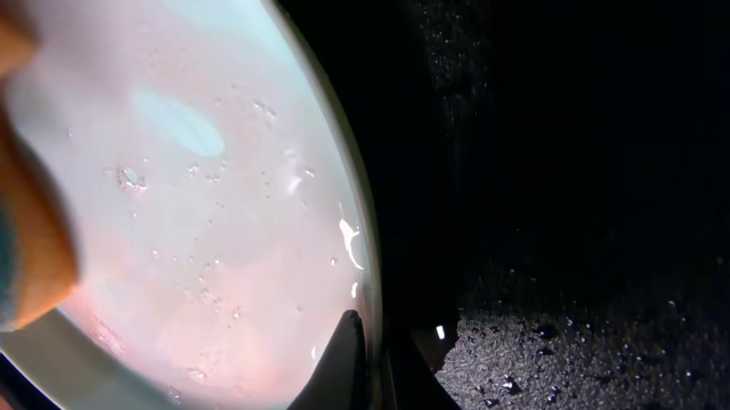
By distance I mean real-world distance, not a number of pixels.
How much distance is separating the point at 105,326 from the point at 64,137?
71 mm

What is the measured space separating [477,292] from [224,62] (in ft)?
0.281

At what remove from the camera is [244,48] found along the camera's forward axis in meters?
0.088

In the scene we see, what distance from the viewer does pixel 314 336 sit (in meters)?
0.105

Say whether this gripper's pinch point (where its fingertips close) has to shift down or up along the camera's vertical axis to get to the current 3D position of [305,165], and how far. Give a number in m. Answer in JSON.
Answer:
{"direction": "up", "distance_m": 0.044}

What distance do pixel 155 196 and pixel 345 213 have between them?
63mm

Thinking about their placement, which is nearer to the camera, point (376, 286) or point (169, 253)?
point (376, 286)

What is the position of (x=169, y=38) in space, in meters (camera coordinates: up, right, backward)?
(0.042, -0.048, -0.092)

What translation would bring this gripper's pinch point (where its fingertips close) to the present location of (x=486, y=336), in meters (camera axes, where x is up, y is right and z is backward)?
(0.000, 0.033, -0.003)

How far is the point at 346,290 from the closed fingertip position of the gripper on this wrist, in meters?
0.013

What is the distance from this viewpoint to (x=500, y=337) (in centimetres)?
9.6

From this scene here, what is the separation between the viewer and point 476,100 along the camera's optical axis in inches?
3.12

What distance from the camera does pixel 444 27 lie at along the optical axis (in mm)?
77

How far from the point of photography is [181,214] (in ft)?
0.370

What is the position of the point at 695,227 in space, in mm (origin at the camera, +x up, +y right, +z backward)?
(-5, 66, -73)

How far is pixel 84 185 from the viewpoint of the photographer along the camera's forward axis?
4.81 inches

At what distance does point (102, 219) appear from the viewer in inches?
4.90

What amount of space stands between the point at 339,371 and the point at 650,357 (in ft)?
0.241

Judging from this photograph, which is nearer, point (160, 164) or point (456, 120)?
point (456, 120)

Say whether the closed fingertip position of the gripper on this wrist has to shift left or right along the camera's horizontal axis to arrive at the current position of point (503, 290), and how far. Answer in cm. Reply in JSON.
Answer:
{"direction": "right", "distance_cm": 3.5}

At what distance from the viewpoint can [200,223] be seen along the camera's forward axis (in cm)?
11.2

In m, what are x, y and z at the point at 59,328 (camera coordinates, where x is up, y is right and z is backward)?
(-0.050, -0.121, -0.147)

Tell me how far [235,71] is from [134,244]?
72 mm

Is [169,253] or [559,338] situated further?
[169,253]

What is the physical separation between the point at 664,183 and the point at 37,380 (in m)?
0.221
